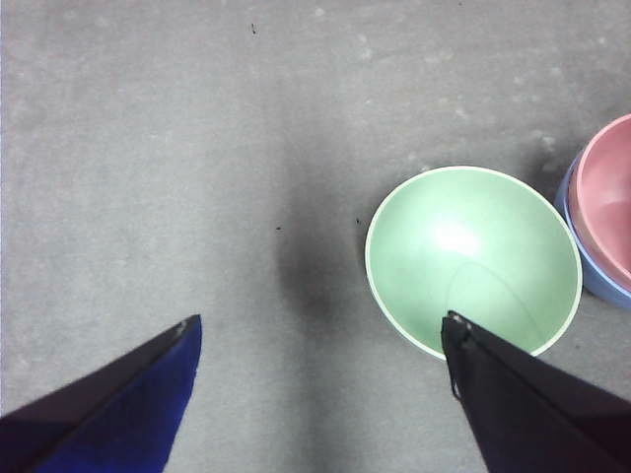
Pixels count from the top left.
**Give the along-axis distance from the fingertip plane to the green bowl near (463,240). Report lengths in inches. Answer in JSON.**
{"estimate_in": 9.8}

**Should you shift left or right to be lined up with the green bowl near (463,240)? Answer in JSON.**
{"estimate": "right"}

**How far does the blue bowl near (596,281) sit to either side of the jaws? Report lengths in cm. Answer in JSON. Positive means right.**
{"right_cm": 20.3}

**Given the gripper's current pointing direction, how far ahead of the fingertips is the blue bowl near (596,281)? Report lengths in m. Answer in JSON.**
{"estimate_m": 0.186}

